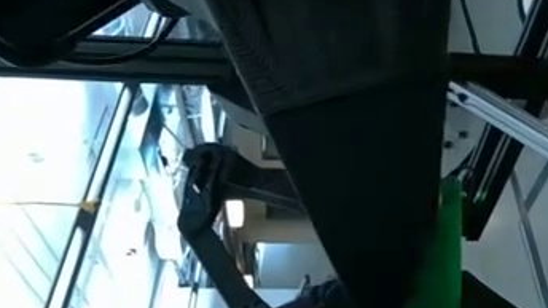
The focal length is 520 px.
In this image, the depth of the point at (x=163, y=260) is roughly 419.2 centimetres.
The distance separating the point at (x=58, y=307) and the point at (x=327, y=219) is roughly 341.4 centimetres.
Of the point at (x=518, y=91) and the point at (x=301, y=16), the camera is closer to the point at (x=301, y=16).
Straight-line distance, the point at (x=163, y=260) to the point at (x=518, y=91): 396.0 centimetres.
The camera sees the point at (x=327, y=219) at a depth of 8.0 centimetres.
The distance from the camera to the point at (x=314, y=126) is 7.8 centimetres.
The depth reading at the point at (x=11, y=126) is 329.2 centimetres.
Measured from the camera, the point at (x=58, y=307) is 313.1 centimetres away.
